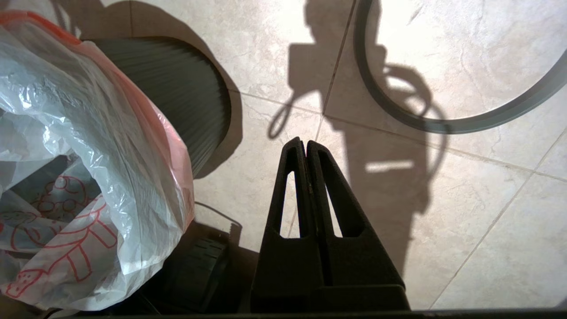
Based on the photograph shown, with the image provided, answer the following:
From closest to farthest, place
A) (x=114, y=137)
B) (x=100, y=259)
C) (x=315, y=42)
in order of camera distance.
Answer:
1. (x=114, y=137)
2. (x=100, y=259)
3. (x=315, y=42)

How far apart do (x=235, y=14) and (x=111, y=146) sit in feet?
0.863

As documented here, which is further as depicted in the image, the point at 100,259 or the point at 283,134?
the point at 283,134

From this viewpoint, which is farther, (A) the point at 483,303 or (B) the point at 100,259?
(A) the point at 483,303

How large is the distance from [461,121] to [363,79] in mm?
143

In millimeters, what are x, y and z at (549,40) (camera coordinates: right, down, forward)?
(298, -136, 320)

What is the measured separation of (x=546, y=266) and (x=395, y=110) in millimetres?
361

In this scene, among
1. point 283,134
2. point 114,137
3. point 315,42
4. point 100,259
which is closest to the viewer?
point 114,137

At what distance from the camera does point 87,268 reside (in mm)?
295

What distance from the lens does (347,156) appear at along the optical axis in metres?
0.438

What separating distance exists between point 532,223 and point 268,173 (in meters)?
0.410

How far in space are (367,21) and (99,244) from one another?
401mm

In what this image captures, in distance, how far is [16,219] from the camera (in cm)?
30.6

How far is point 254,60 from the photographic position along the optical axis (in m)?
0.402

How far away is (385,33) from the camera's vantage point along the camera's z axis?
1.153ft

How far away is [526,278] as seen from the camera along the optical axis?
471 millimetres

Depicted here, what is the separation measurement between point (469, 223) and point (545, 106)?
19.4cm

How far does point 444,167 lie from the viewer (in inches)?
16.27

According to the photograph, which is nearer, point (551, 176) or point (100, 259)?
point (100, 259)

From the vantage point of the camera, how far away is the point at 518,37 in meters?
0.325

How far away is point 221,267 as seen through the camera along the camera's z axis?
51.5 centimetres

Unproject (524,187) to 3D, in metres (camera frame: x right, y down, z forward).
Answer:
(0.340, 0.037, 0.401)

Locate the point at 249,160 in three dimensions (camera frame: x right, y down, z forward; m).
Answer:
(-0.059, -0.001, 0.480)
